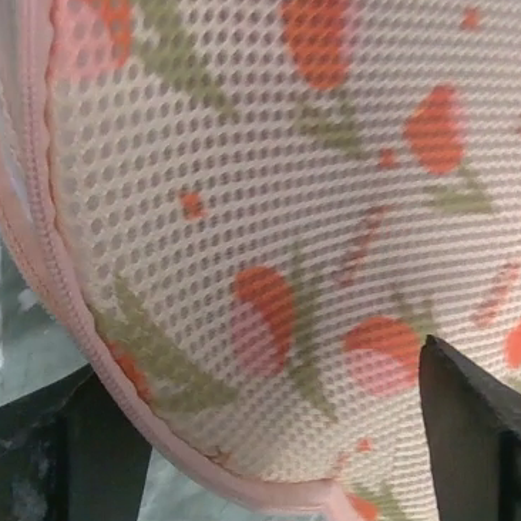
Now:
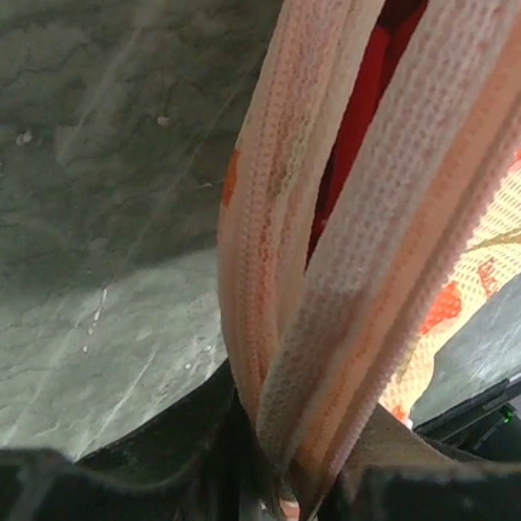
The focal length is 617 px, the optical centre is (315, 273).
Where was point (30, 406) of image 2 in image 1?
out of view
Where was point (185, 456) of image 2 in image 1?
on the gripper
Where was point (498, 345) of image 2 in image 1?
out of view
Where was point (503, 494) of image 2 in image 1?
on the gripper
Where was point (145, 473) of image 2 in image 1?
on the gripper
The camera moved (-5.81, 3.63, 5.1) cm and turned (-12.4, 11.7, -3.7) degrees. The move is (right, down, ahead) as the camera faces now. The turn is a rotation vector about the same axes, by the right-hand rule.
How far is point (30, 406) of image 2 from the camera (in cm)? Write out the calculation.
Match in image 1: out of view, so can't triangulate
Depth: about 15.8 cm
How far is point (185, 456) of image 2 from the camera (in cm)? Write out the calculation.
Match in image 1: it moves with the camera, so can't triangulate
Depth: about 7.7 cm
